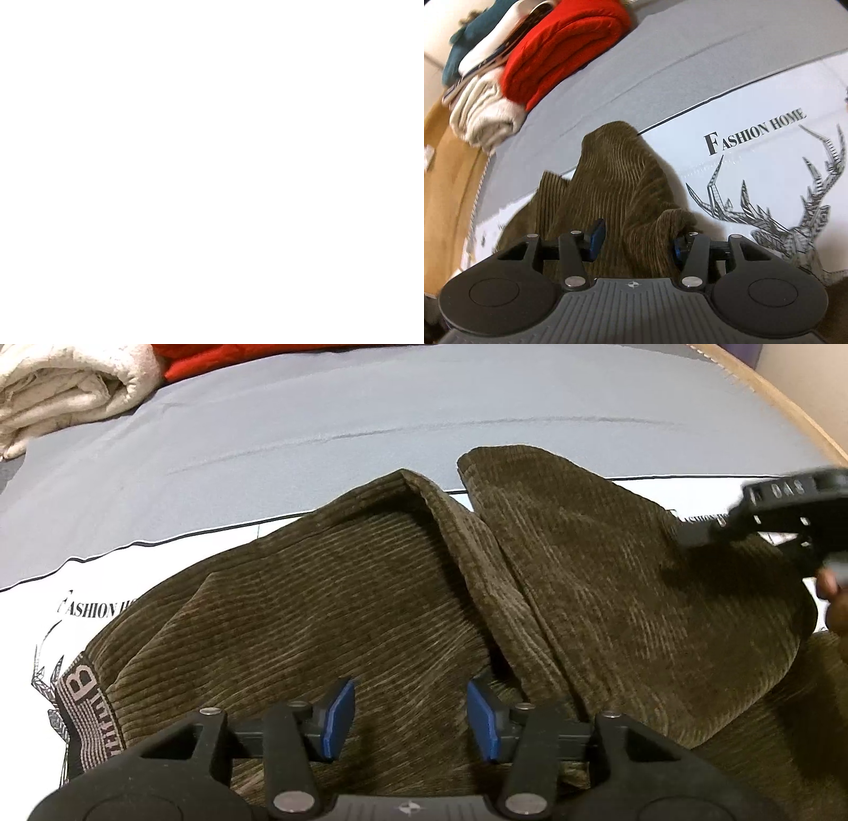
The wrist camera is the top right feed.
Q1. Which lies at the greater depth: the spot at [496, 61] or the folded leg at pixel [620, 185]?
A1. My answer is the spot at [496, 61].

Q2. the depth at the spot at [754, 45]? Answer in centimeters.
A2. The camera is 20.5 cm from the spot at [754, 45].

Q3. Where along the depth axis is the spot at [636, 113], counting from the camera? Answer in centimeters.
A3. The depth is 29.9 cm.

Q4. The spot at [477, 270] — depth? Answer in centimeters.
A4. 5.0 cm.

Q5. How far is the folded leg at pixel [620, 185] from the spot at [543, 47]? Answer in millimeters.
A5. 595 mm or so.

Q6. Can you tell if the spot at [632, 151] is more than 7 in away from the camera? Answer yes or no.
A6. yes

